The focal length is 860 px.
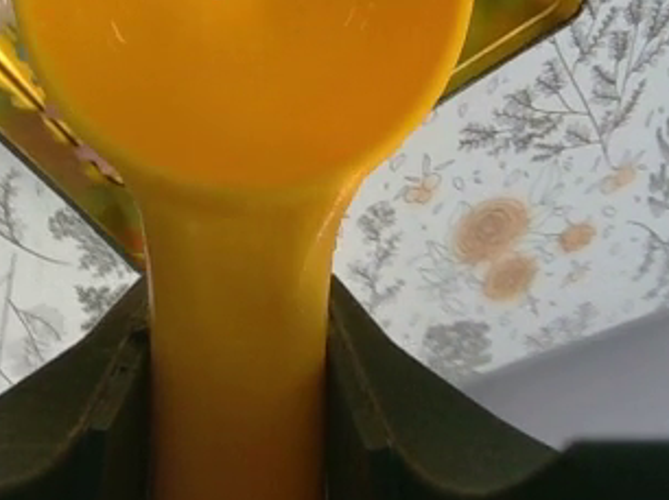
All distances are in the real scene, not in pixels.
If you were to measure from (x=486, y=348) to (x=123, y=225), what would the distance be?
254 mm

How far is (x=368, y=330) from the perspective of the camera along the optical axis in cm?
11.2

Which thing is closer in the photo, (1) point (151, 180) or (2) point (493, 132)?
(1) point (151, 180)

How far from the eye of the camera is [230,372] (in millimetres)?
100

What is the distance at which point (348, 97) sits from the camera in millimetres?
97

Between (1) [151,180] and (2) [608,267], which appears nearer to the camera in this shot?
(1) [151,180]

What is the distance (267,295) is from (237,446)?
18 millimetres

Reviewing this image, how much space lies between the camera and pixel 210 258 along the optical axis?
0.317ft

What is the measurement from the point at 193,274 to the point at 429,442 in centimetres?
3.4

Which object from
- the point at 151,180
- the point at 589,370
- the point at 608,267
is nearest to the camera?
the point at 151,180

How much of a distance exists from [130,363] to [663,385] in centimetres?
49.9

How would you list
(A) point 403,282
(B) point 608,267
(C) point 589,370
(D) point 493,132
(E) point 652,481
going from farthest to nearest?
(C) point 589,370 > (B) point 608,267 > (A) point 403,282 > (D) point 493,132 > (E) point 652,481

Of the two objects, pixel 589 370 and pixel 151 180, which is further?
pixel 589 370

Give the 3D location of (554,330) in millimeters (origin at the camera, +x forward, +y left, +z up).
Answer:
(491, -119, -43)

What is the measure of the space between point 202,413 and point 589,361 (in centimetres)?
48.4

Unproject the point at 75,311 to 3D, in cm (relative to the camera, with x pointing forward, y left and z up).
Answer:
(35.0, 10.7, -2.5)

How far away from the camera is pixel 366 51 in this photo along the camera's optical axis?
0.317 feet

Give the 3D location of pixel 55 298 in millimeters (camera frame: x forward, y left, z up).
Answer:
(342, 113, -20)

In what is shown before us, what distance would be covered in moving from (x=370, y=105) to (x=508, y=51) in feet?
0.65

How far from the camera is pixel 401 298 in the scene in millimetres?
423

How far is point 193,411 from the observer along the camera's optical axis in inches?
3.98

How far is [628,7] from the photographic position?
35.2 cm

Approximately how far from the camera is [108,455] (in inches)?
2.96
